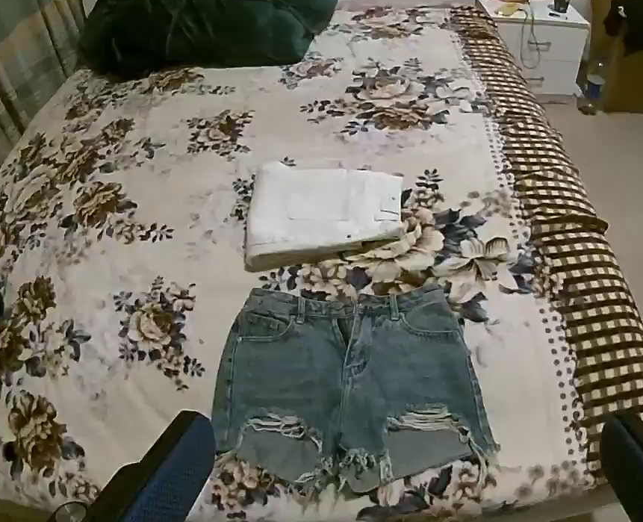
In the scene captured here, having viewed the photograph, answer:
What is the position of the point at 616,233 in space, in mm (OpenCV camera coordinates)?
(1124, -119, 1508)

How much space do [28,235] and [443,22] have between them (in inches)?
64.67

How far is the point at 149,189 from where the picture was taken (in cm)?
116.8

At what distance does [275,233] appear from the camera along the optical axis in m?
0.944

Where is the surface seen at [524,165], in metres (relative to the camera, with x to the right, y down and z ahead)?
(0.481, -0.236, 1.014)

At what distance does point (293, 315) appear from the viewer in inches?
33.67

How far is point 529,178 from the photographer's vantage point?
3.224 ft

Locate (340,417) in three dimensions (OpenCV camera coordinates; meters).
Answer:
(0.027, 0.258, 0.735)

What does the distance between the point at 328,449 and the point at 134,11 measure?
1.611 meters

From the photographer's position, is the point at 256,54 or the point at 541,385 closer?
the point at 541,385

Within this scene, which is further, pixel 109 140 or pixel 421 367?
pixel 109 140

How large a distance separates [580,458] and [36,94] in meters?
2.413

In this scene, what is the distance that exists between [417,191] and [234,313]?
1.569 feet

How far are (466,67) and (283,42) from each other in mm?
627

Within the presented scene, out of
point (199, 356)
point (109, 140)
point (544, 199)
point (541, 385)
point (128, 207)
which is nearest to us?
point (541, 385)

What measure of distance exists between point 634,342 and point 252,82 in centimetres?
132.9

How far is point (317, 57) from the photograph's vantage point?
58.98 inches

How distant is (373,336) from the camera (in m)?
0.804

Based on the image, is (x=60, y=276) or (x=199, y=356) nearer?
(x=199, y=356)

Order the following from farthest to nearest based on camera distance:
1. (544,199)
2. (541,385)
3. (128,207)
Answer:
(128,207), (544,199), (541,385)

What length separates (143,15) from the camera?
143.8cm

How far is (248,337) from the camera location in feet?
2.771

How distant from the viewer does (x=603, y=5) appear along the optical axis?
1644mm
